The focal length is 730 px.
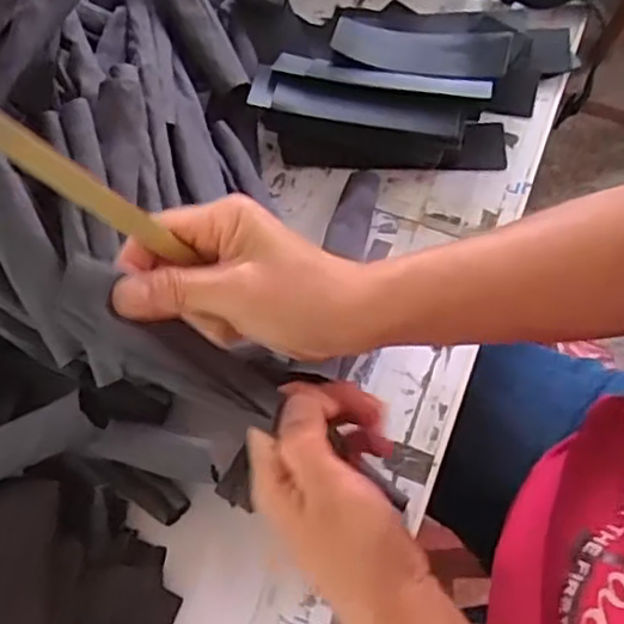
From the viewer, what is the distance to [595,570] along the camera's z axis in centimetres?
36.0

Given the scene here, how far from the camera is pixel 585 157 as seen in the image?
1571 millimetres

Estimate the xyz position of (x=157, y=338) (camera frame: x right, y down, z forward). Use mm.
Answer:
(-74, 12, 348)

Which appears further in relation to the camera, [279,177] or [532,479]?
[279,177]

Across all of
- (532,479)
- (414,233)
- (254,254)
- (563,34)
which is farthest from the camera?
(563,34)

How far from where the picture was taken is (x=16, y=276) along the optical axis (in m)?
0.462

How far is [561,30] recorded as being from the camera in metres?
0.681

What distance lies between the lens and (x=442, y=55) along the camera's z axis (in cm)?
63.4

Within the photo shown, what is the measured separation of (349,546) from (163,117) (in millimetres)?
340

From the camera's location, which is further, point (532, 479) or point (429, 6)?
point (429, 6)

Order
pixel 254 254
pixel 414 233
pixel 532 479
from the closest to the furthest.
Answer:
pixel 254 254, pixel 532 479, pixel 414 233

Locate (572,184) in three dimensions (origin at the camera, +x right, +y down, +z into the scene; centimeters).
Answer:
(53.6, -26.8, 155.8)

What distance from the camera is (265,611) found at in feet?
1.611

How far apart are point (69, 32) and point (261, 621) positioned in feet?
1.444

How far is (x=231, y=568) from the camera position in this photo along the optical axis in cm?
49.9

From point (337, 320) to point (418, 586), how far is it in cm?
13.1

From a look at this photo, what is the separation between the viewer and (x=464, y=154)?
0.630m

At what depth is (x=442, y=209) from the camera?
609 millimetres

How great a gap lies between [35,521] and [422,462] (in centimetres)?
26.3

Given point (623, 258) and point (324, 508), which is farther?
point (623, 258)

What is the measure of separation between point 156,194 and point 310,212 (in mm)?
156

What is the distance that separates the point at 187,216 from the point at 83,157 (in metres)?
0.168

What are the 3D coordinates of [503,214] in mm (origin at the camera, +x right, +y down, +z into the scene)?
(156, -82, 614)
